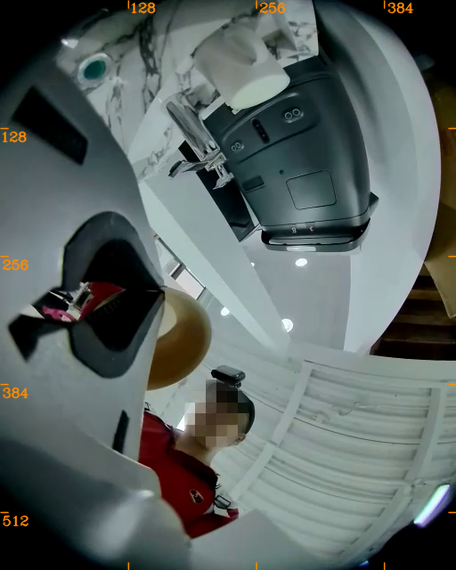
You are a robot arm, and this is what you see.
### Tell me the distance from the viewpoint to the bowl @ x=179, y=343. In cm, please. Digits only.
14.5

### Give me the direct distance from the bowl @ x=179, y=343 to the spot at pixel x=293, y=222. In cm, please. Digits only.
59.9

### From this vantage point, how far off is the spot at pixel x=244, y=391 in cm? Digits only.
162.4

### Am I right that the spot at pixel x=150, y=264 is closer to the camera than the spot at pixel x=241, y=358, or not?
Yes

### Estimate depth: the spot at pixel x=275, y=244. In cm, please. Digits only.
60.8

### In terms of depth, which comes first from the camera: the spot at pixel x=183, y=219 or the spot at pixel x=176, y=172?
spot at pixel x=176, y=172

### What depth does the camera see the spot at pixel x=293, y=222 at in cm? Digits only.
50.8

